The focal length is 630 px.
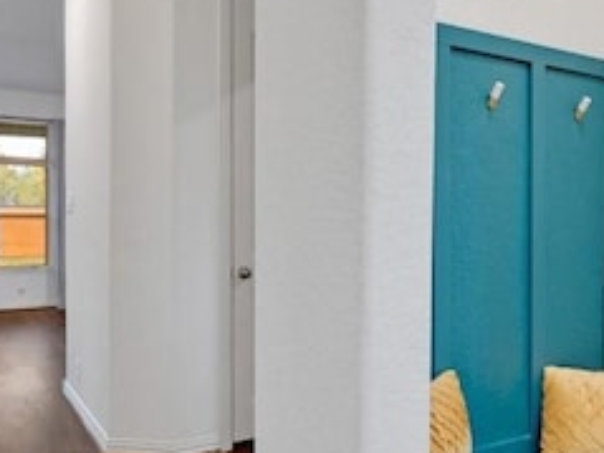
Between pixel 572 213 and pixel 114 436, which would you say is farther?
pixel 114 436

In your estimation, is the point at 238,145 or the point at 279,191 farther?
the point at 238,145

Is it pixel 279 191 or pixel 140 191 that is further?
pixel 140 191

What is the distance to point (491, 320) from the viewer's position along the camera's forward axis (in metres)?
1.91

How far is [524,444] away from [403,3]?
1462 mm

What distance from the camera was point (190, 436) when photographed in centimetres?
319

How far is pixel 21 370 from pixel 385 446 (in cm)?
456

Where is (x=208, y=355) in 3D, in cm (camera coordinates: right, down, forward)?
(-45, 65, 323)

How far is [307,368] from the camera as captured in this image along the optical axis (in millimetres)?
1384

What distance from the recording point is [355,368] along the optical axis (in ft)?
3.94

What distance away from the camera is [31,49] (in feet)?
20.4

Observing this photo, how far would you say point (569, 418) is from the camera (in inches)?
75.2

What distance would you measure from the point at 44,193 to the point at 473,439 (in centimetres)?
773

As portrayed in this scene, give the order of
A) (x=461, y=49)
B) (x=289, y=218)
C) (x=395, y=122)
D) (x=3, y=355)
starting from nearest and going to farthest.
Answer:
(x=395, y=122) → (x=289, y=218) → (x=461, y=49) → (x=3, y=355)

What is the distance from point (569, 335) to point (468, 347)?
45cm

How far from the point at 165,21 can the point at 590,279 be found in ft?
7.46

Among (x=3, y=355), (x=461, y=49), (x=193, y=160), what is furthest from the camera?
(x=3, y=355)

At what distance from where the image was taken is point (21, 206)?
840 cm

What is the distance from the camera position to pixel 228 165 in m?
3.25

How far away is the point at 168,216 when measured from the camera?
3141 millimetres

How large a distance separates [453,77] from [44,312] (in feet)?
24.9

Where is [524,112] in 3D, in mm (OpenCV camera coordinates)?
(716, -363, 1939)

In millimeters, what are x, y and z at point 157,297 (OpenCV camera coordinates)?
(-692, 347, 3168)
